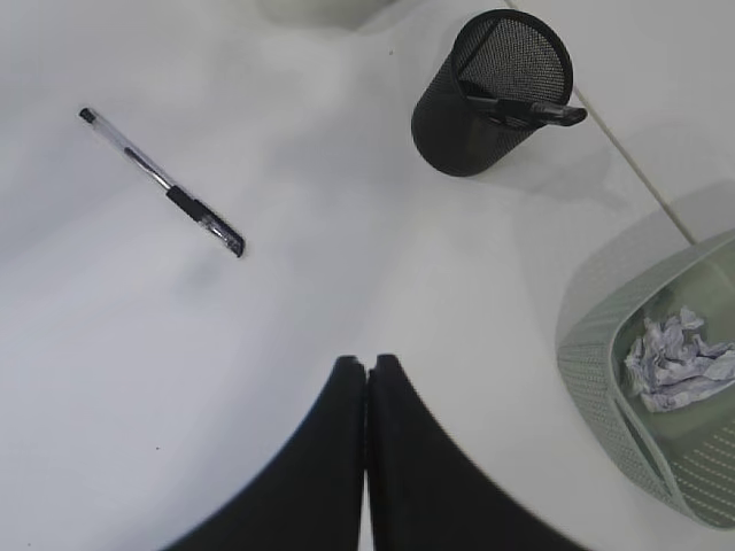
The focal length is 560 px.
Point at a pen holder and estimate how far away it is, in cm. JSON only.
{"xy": [507, 56], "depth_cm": 41.4}
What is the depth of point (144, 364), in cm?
39.1
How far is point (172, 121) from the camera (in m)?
0.426
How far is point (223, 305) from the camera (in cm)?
40.7
